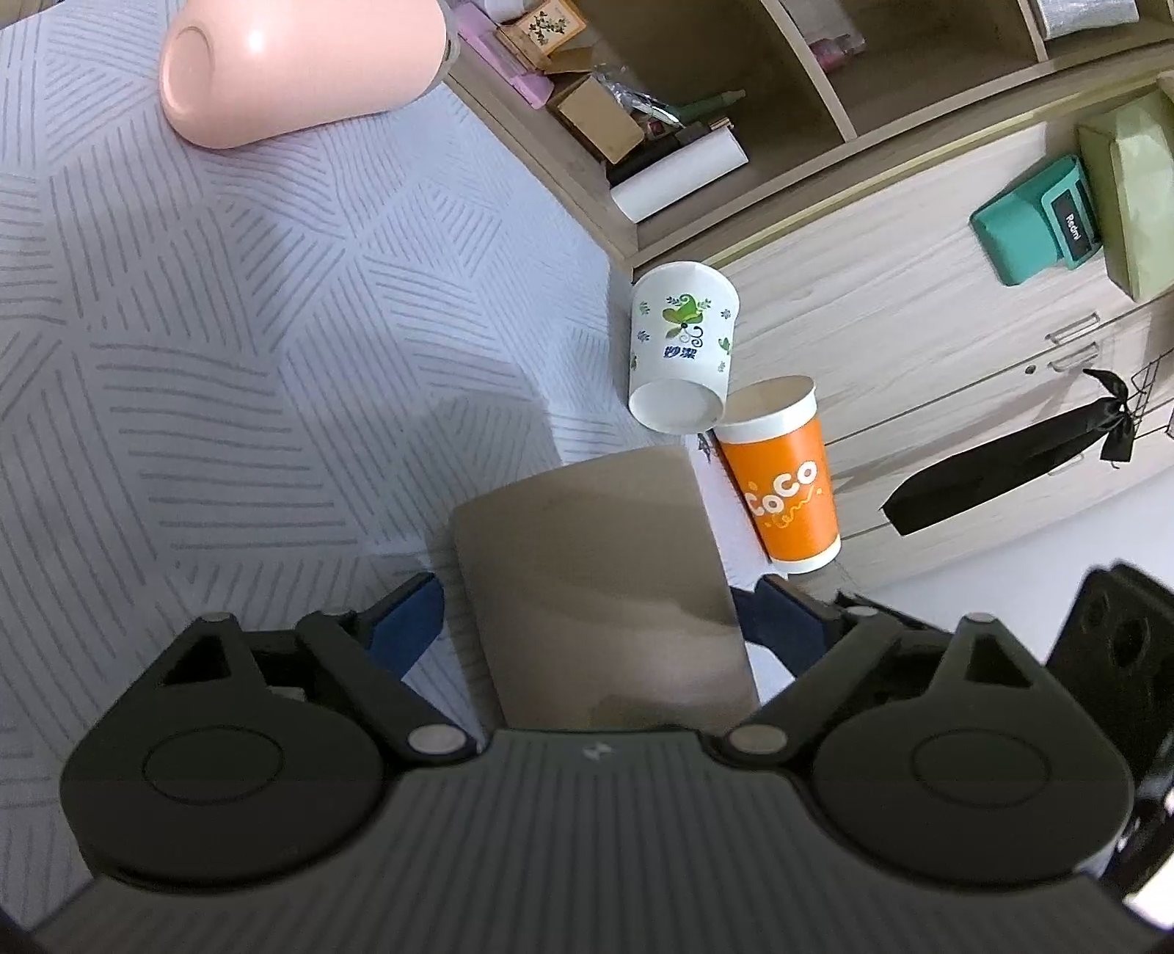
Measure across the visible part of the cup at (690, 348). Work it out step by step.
True size: about 5.5 cm
Edges: (631, 344), (730, 351)
Apparent size = sqrt((730 - 631)^2 + (351 - 344)^2) = 99 px
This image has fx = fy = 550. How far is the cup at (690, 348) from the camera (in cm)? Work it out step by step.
Depth = focal length * true size / apparent size = 550 * 5.5 / 99 = 30.6 cm
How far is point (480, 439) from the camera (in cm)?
20.0
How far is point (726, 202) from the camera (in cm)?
60.0
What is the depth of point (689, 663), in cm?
12.3
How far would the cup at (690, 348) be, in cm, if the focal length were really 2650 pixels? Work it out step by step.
Depth = focal length * true size / apparent size = 2650 * 5.5 / 99 = 147.2 cm
